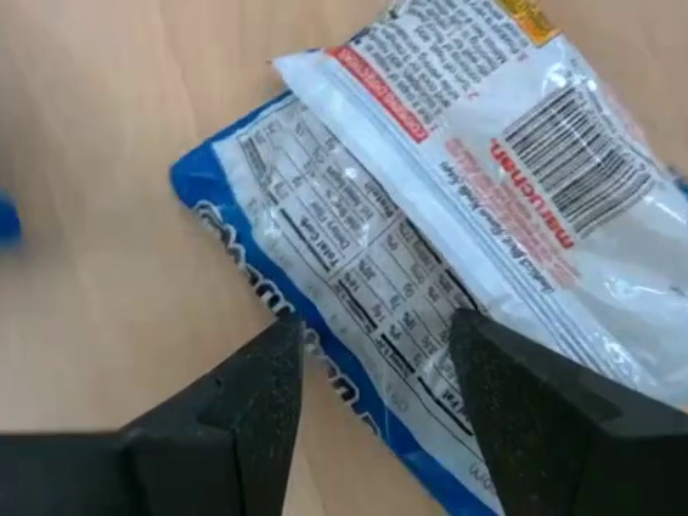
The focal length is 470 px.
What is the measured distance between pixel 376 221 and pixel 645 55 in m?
0.110

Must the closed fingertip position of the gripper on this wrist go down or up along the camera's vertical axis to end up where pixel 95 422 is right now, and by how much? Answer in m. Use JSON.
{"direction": "down", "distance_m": 0.030}

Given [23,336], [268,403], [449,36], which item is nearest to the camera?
[268,403]

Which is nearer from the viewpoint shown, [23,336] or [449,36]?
[449,36]

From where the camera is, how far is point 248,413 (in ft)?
0.201

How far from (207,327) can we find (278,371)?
0.223ft

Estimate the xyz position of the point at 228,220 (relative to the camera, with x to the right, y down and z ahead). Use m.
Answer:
(-0.031, -0.010, 0.124)

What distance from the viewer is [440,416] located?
0.117m

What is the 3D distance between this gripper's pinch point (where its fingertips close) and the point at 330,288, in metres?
0.018

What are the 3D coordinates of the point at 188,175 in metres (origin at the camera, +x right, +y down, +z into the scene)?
(-0.044, -0.023, 0.129)

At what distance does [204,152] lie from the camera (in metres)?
0.127

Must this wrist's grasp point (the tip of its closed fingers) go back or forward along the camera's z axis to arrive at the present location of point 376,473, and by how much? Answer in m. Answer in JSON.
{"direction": "forward", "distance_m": 0.028}

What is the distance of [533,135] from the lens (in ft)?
0.347

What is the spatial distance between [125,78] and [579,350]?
145 millimetres

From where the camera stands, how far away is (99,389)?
135mm

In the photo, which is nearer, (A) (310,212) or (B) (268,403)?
(B) (268,403)

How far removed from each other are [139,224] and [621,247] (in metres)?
0.129

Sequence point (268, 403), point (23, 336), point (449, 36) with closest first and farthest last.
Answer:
1. point (268, 403)
2. point (449, 36)
3. point (23, 336)

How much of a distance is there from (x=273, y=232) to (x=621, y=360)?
8.8 cm

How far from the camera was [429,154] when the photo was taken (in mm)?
107

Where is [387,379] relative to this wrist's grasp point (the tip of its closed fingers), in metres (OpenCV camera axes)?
(0.002, 0.012, 0.009)

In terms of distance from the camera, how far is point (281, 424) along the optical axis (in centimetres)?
7.9

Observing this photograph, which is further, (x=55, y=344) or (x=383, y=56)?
(x=55, y=344)

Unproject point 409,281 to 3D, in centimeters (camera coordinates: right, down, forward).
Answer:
(1.6, 0.6, 11.3)

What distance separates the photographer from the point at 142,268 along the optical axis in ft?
0.448

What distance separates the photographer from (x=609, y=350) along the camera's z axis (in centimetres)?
10.5
